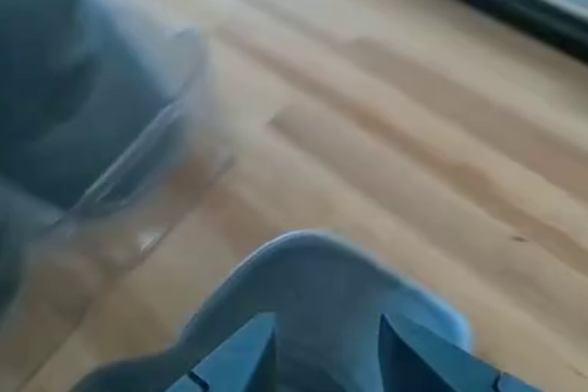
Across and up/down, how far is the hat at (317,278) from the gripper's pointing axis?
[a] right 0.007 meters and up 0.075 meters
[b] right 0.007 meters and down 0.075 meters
b

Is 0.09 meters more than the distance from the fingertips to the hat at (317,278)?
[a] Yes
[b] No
b

